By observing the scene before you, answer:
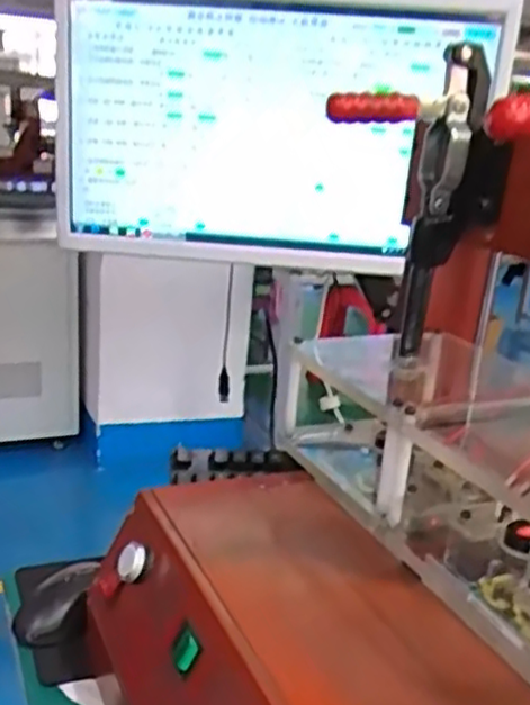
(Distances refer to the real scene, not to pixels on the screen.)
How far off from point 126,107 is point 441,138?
346 mm

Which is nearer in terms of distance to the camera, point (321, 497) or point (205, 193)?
point (321, 497)

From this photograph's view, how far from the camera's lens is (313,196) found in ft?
2.687

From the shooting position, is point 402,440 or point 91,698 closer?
point 402,440

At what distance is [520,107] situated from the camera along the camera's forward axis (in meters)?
0.349

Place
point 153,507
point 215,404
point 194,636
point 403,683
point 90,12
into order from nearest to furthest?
point 403,683
point 194,636
point 153,507
point 90,12
point 215,404

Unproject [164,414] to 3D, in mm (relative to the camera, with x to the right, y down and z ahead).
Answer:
(-347, 215, 2689)

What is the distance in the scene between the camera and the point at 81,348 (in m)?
2.531

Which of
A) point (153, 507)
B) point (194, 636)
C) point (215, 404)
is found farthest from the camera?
point (215, 404)

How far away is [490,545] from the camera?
50.6 centimetres

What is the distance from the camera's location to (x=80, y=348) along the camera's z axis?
98.99 inches

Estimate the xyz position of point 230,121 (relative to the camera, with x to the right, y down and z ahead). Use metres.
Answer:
(-0.034, -0.221, 0.771)

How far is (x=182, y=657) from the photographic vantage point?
471mm

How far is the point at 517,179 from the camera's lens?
498 mm

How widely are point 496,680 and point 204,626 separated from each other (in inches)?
6.96

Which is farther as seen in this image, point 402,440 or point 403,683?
point 402,440

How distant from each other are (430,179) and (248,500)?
10.96 inches

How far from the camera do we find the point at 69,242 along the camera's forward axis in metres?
0.843

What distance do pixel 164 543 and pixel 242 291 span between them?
1630 millimetres

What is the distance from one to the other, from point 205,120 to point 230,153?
0.137 feet

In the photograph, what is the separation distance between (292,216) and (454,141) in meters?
0.353

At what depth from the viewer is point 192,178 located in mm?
808

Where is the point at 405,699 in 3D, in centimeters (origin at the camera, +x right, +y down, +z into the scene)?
(7.5, 18.4, 40.7)
